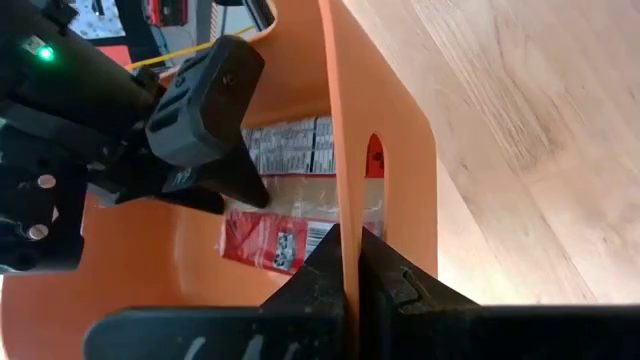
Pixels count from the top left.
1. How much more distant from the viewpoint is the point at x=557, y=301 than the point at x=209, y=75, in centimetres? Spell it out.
Eight centimetres.
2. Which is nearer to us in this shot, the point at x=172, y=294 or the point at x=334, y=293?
The point at x=334, y=293.
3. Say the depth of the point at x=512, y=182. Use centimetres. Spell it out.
Twenty centimetres.
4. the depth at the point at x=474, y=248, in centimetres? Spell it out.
Twenty-four centimetres.
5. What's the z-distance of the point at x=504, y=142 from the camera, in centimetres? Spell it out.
Nineteen centimetres.
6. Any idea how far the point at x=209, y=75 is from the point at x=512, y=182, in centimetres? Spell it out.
Eighteen centimetres.
